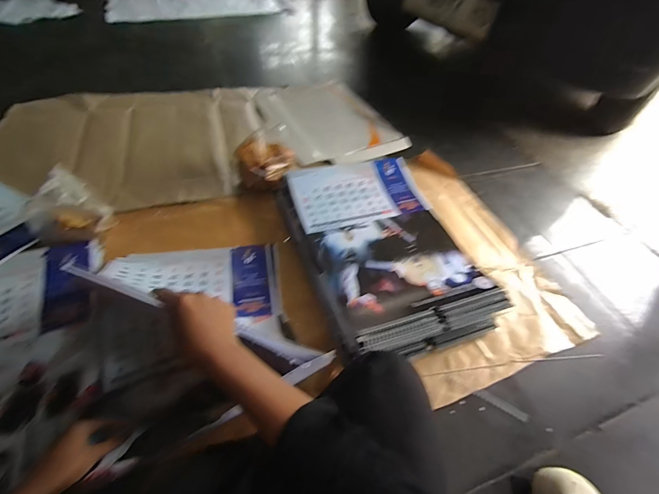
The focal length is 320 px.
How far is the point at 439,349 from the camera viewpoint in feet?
2.40

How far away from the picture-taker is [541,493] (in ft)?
1.82

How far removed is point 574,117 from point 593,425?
4.520ft

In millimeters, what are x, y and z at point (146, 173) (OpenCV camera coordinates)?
(-600, -240, 1044)

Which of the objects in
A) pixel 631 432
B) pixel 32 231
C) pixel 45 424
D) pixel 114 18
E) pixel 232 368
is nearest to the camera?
pixel 232 368

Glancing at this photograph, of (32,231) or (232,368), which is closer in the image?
(232,368)

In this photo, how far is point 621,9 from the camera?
3.861 ft

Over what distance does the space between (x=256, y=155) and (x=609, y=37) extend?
1443 mm

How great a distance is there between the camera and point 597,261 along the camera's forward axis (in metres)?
1.08

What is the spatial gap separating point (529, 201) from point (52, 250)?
1475 millimetres

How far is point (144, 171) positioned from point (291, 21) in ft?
6.23

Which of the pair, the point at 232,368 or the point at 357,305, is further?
the point at 357,305

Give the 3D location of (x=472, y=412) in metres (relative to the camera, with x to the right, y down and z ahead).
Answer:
(0.296, 0.343, 0.660)

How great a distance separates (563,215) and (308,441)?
1.20m

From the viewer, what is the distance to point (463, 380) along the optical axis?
2.284ft

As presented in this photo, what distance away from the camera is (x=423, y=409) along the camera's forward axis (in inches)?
18.80

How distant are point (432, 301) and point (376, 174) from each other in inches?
17.78

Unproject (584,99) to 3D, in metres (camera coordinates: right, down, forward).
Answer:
(1.119, -0.648, 1.398)

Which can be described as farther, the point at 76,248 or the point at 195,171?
the point at 195,171

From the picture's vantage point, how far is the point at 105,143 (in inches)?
41.33

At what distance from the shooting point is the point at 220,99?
134.2 cm

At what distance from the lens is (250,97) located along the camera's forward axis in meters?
1.38

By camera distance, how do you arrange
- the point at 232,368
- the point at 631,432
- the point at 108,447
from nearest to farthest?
the point at 232,368 → the point at 108,447 → the point at 631,432
